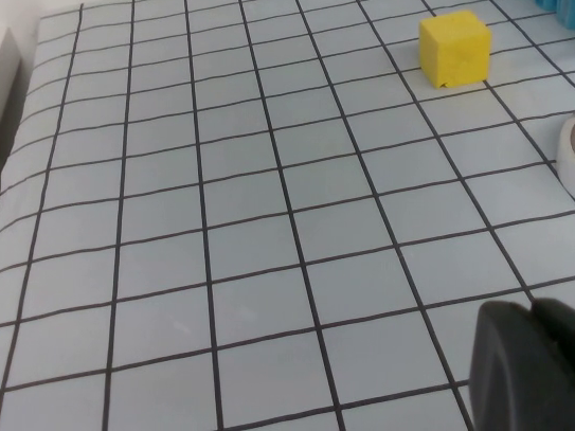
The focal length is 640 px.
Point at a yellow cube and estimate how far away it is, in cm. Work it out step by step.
Location: (456, 39)
Opposite edges: (453, 13), (458, 85)
Apparent size = √((458 − 453)² + (85 − 13)²) = 72 px
Actual size ≈ 4.9 cm
Distance = focal length × actual size ÷ apparent size = 640 × 4.9 ÷ 72 = 43.6 cm
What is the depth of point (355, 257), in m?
0.328
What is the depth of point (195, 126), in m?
0.440
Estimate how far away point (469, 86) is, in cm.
43.6
